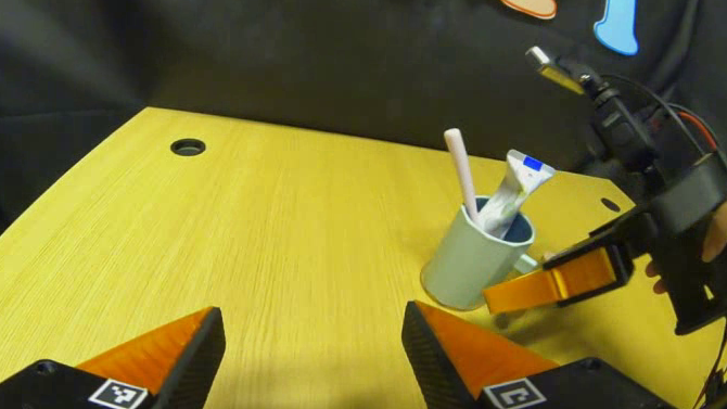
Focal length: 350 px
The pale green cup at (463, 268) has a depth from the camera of 31.6 centimeters.
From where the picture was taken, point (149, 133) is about 46.5 centimeters away.
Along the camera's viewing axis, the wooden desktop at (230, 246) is 33.5 centimeters out.
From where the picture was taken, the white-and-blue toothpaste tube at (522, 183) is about 27.5 centimeters away.
